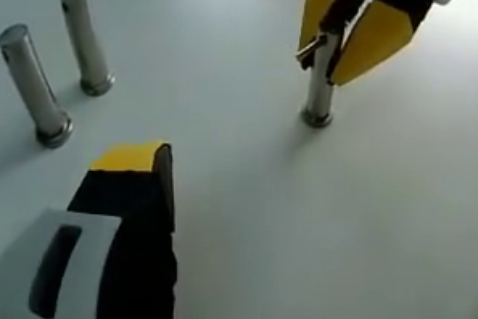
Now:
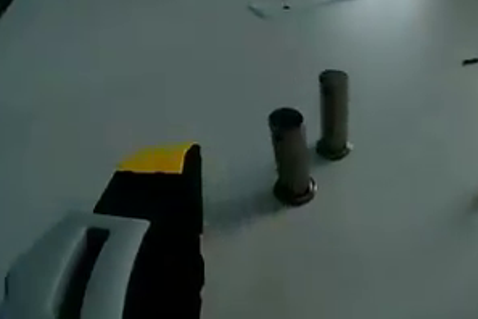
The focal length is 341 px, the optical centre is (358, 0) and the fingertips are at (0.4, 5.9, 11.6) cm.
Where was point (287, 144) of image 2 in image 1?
[23, 76]
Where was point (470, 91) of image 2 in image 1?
[262, 16]
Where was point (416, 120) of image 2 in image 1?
[190, 48]
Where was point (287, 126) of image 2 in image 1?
[21, 58]
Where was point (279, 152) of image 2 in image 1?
[20, 88]
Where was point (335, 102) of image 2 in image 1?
[76, 23]
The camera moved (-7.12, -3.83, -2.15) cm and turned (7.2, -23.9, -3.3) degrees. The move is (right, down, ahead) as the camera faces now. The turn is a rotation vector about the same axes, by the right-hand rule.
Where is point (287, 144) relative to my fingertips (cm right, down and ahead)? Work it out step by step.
Match in image 1: (23, 76)
Lens distortion: too large to triangulate
Estimated depth ≈ 16.6 cm
Right of the camera ≈ -3.8 cm
Down from the camera ≈ 7.6 cm
From the fingertips = (right, down, depth) - fingertips = (-3.8, 7.6, 16.6) - (0.4, 5.9, 11.6) = (-4.2, 1.7, 5.0) cm
Is that point where the fingertips would close? no
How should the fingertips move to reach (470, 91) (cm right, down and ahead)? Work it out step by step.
Match in image 1: (262, 16)
Lens distortion: too large to triangulate
Estimated depth ≈ 30.6 cm
Right of the camera ≈ 10.7 cm
Down from the camera ≈ 8.7 cm
From the fingertips = (right, down, depth) - fingertips = (10.7, 8.7, 30.6) - (0.4, 5.9, 11.6) = (10.3, 2.8, 19.0) cm
Is that point where the fingertips would close? no
